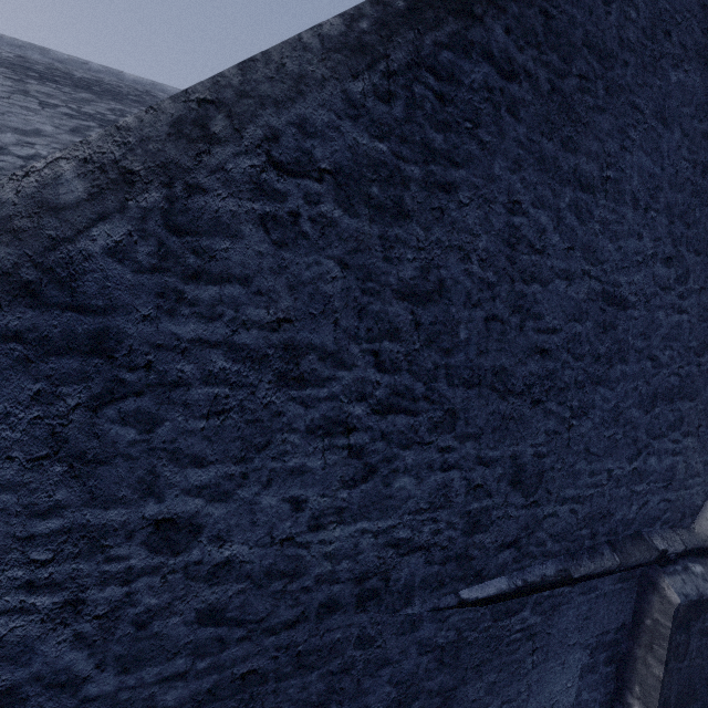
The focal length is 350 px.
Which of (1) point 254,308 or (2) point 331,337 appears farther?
(2) point 331,337

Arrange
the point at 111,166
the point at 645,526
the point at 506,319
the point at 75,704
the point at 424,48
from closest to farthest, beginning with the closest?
the point at 111,166 → the point at 75,704 → the point at 424,48 → the point at 506,319 → the point at 645,526

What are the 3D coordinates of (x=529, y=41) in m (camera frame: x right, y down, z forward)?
(1.10, -1.96, 2.22)

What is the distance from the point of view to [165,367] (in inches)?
61.3

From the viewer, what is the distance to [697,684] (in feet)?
11.2

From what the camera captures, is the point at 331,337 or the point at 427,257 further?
the point at 427,257

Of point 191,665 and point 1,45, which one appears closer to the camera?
point 191,665

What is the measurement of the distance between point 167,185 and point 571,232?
2.60 m

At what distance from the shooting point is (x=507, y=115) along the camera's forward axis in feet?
7.25

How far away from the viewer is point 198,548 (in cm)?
169

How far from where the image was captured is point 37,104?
16.4 feet

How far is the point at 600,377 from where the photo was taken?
2.88 meters

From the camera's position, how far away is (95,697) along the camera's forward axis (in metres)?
1.58

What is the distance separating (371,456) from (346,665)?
1.30m

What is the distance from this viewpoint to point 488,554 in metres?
2.56

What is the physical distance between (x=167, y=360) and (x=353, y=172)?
1294 millimetres

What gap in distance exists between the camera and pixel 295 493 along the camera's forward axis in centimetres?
187

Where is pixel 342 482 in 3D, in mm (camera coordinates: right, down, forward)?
(-65, 722, 1982)

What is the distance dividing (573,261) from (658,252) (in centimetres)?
112

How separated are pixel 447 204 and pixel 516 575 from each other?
2725 millimetres

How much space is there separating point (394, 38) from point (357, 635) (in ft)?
11.1

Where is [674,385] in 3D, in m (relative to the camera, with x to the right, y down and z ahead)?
(3.03, 0.30, 3.34)

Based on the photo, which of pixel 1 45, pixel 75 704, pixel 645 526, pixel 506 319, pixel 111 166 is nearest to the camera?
pixel 111 166
